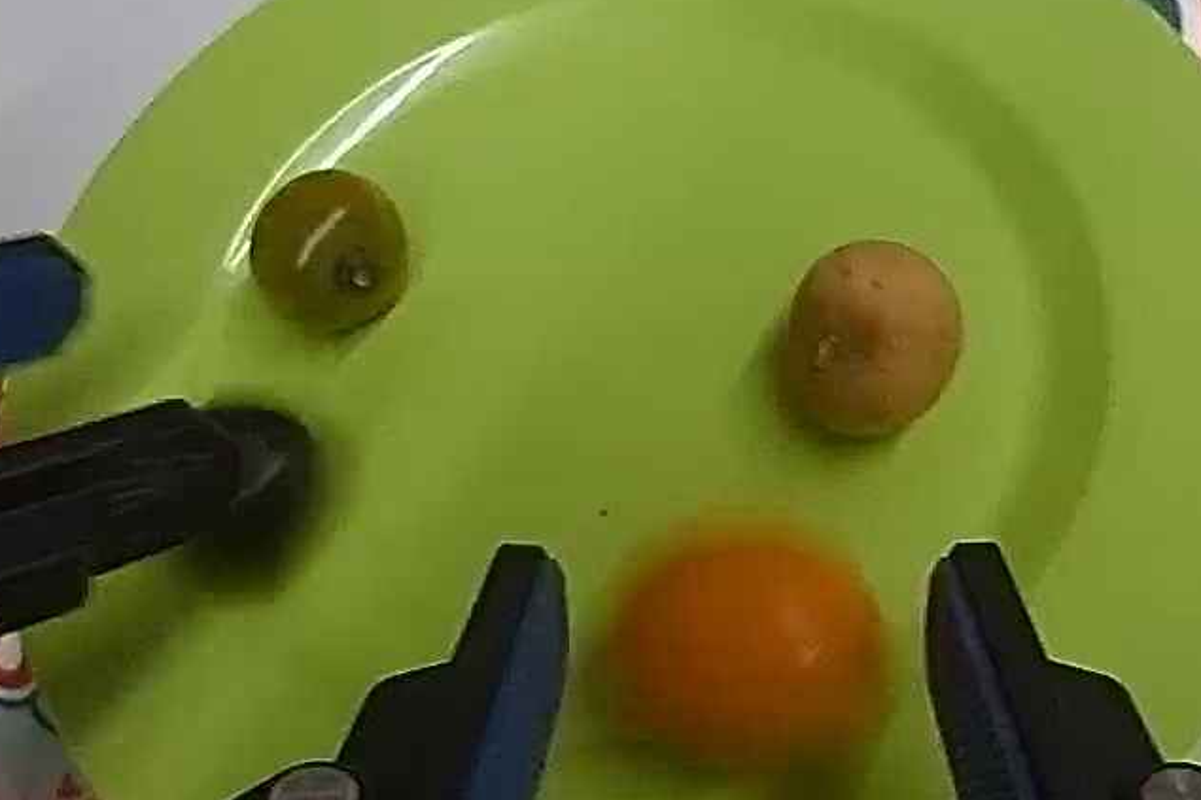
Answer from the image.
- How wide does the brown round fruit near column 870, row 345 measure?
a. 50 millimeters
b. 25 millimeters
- b.
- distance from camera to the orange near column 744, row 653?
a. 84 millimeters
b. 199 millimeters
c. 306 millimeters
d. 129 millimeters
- d.
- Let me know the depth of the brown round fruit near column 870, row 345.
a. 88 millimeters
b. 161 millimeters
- b.
